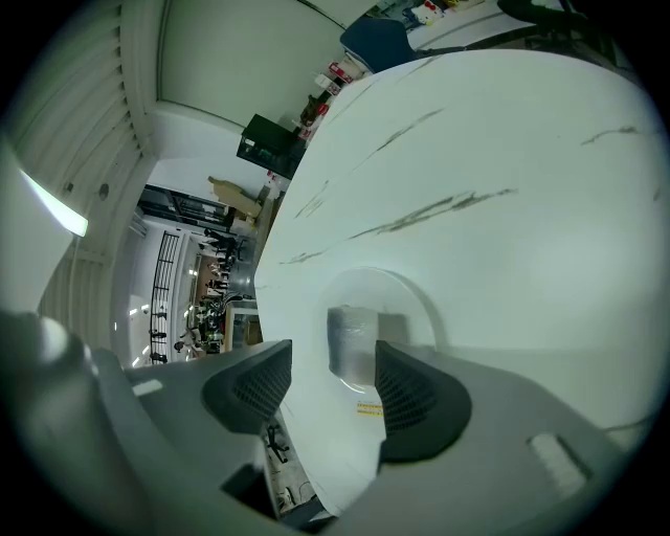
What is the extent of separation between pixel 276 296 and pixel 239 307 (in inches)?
56.55

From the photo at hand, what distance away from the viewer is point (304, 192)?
356mm

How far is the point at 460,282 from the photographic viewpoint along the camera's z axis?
0.102 meters

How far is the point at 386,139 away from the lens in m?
0.178

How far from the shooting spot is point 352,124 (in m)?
0.250

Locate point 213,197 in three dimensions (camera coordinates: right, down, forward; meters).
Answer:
(-3.053, -1.754, 3.391)

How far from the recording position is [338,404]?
0.173m

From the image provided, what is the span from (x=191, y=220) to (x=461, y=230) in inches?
318.69

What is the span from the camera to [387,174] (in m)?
0.171

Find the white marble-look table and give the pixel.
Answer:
[471,135]

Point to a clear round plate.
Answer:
[394,297]

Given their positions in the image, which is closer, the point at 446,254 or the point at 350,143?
the point at 446,254

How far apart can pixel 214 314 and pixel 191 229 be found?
6449mm

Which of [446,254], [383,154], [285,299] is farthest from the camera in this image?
[285,299]

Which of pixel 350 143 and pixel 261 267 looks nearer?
pixel 350 143

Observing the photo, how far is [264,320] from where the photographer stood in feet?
1.438

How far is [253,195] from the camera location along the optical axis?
3.346m

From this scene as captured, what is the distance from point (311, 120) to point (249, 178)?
1.785 m

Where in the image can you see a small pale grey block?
(350,339)

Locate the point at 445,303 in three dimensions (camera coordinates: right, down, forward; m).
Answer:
(0.091, 0.030, 0.108)
